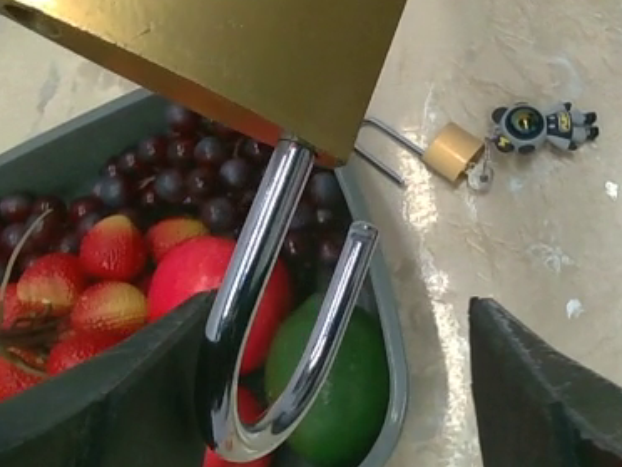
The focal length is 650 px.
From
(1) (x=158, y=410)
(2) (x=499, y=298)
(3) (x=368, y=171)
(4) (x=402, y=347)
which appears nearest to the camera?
(1) (x=158, y=410)

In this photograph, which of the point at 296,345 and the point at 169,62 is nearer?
the point at 169,62

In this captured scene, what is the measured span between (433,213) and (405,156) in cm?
4.1

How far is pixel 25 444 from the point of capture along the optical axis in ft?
0.228

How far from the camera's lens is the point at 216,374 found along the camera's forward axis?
124 mm

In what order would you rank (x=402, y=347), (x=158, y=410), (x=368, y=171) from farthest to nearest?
(x=368, y=171) → (x=402, y=347) → (x=158, y=410)

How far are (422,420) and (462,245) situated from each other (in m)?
0.100

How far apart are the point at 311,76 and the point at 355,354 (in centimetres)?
21.8

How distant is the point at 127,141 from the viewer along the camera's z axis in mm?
424

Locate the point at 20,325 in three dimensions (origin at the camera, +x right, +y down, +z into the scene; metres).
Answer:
(-0.148, 0.047, 0.353)

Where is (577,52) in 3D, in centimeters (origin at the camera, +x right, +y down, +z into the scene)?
(15.9, -10.8, 37.1)

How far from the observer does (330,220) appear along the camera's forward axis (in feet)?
1.220

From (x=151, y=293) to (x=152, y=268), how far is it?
0.135 feet

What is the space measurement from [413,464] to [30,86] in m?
0.394

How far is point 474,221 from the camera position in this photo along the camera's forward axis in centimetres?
37.1

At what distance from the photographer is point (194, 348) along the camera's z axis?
0.124m

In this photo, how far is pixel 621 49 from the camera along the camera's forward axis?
36.2 cm

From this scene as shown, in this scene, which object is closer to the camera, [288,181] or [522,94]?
[288,181]

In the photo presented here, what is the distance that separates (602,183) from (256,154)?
0.640 ft

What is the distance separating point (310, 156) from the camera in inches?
4.77

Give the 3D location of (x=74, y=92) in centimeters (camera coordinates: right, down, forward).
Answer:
(-17.4, -10.5, 49.9)

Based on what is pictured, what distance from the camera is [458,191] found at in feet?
1.239

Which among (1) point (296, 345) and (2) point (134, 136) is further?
(2) point (134, 136)
